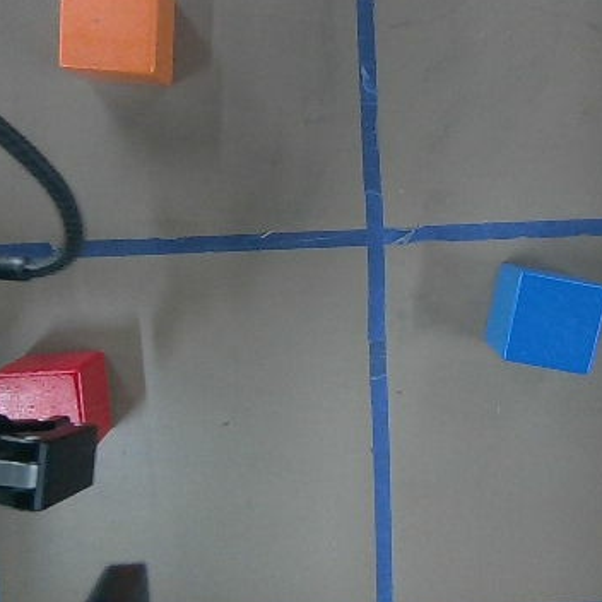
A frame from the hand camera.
Question: Moving sideways, through which edge could the blue block at x=546, y=320 leave the frame only after the longer trip: right or left?
A) left B) right
Answer: A

Question: If you removed whichever of the red block at x=43, y=385 or the blue block at x=546, y=320 is further right in the image, which would remain?
A) the red block B) the blue block
Answer: A

Question: Swinging the camera to the right, is the red block at x=43, y=385 lost from view later or earlier than the middle of the current shot?
A) later B) earlier
Answer: B

